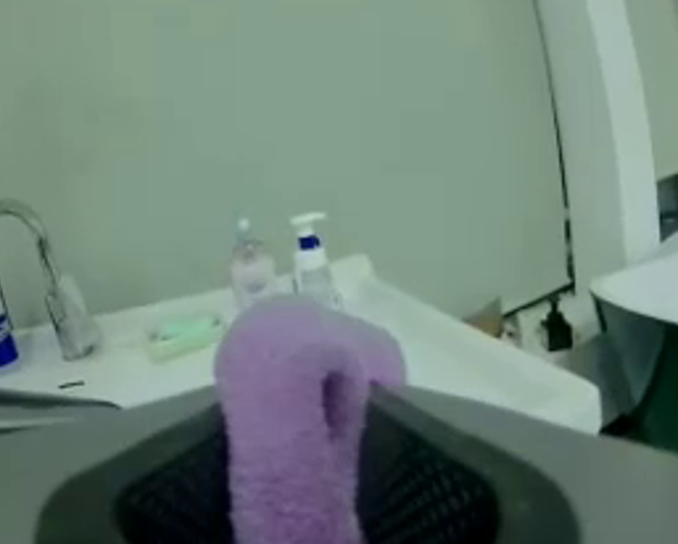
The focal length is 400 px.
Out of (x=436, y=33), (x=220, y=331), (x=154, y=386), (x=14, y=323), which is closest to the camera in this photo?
(x=154, y=386)

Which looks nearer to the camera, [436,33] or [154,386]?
[154,386]

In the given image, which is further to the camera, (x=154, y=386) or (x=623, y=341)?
(x=623, y=341)

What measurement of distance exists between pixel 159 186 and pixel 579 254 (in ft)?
3.97

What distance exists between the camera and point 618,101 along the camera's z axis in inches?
36.20

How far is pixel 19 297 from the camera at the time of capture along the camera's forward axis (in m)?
0.71

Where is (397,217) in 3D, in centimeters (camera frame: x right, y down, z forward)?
(14.1, -12.7, 95.1)

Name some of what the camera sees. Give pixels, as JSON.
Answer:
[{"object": "cloth", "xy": [294, 492]}]

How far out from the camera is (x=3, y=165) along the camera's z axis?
2.106ft

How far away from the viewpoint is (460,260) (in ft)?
3.43

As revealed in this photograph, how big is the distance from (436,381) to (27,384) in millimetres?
547

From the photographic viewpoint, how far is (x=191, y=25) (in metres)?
0.69

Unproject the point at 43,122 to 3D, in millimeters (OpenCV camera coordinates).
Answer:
(-601, -274, 648)

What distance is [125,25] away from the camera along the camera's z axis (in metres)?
0.65

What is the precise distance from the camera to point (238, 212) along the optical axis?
0.82 metres

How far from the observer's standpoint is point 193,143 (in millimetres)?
756

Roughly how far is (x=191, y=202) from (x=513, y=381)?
26.58 inches

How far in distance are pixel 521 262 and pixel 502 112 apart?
43.9 cm
